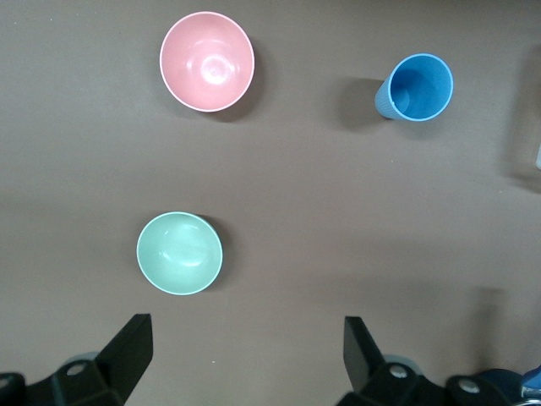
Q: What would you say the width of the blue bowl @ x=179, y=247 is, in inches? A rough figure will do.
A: About 5in across.
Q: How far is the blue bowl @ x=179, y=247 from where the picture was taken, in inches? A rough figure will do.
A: I'd say 22in.
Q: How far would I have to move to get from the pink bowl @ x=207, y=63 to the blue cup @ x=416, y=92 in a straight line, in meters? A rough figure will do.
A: Roughly 0.32m in a straight line.
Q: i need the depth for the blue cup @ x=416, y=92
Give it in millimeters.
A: 490mm from the camera.
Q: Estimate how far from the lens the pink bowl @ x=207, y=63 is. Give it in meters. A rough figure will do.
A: Looks like 0.50m.
